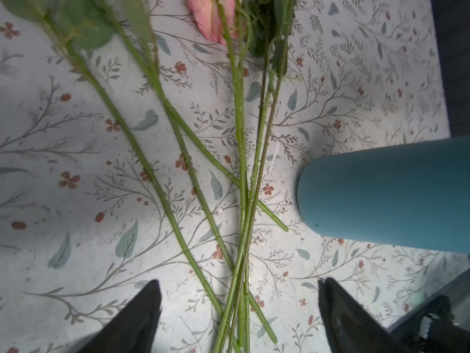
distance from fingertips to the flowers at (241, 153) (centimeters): 13.9
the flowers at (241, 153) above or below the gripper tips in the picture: above
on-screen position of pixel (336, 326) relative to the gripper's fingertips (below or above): below
